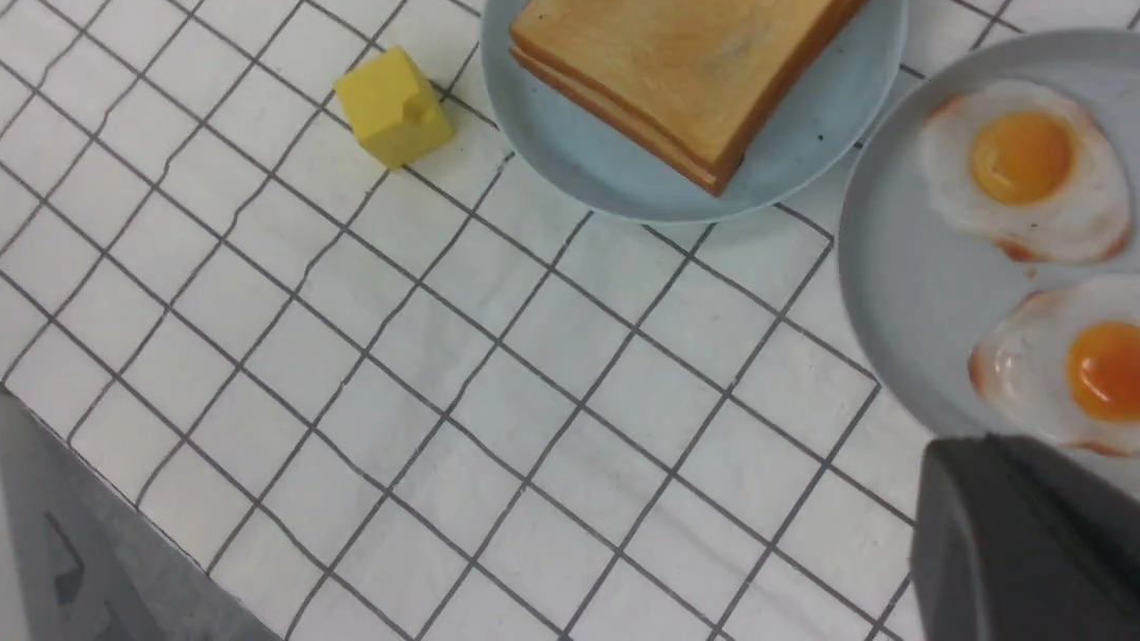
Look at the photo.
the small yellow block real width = 3.9 centimeters
